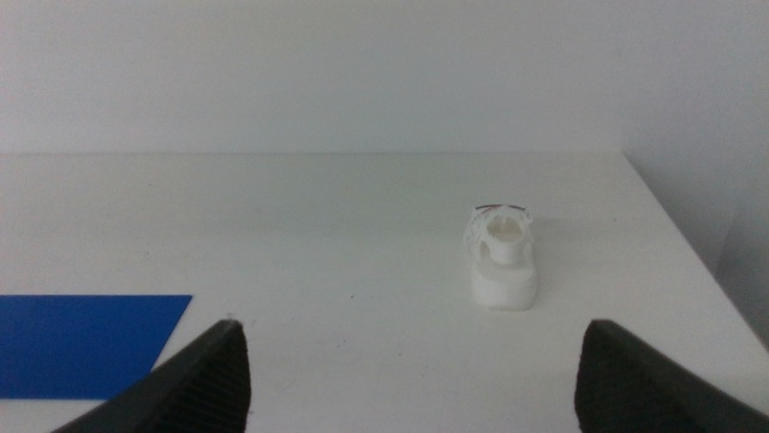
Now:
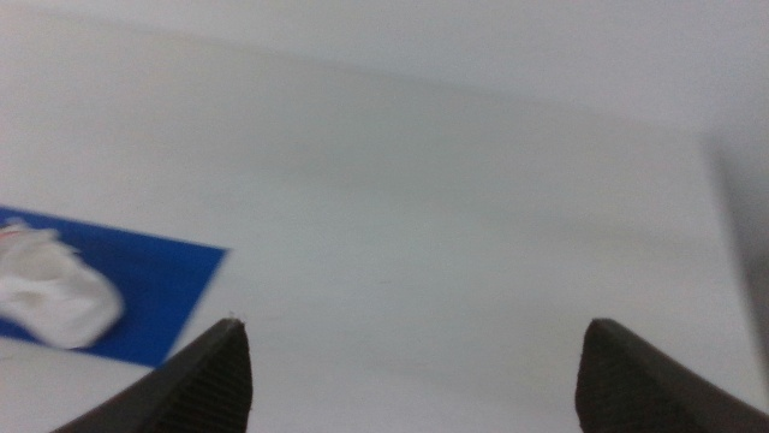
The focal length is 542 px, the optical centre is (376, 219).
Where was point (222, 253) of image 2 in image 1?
[183, 299]
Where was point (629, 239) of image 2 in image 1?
[573, 234]
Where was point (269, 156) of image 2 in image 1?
[225, 221]
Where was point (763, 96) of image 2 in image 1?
[663, 108]
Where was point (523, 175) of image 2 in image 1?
[466, 201]
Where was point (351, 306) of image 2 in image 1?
[316, 321]
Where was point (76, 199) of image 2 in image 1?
[34, 279]
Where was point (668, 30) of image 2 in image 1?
[563, 65]
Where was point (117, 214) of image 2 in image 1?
[75, 285]
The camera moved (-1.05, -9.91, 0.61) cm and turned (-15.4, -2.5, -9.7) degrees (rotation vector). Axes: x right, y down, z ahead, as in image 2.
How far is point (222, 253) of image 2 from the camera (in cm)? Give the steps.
Same point in image 1: (183, 299)
Lens distortion: small
Without the rotation = (183, 299) rotated by (15.4, 2.5, 9.7) degrees = (210, 122)
Shift in y = 122 − 253 = -131 px
Pixels from centre = 122 − 219 = -97 px
Depth = (focal length × move down − pixels from centre × move ahead) ÷ shift = (542 × (-9.91) − (-97) × 0.61) ÷ (-131) = (-5371.22 − (-59.17)) ÷ (-131) = -5312.05 ÷ (-131) = 40.6 cm
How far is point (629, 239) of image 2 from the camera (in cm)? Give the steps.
Same point in image 1: (573, 234)
Lens distortion: small
Without the rotation = (573, 234) rotated by (15.4, 2.5, 9.7) degrees = (612, 122)
Shift in y = 122 − 239 = -117 px
Pixels from centre = 122 − 219 = -97 px
Depth = (focal length × move down − pixels from centre × move ahead) ÷ shift = (542 × (-9.91) − (-97) × 0.61) ÷ (-117) = (-5371.22 − (-59.17)) ÷ (-117) = -5312.05 ÷ (-117) = 45.4 cm
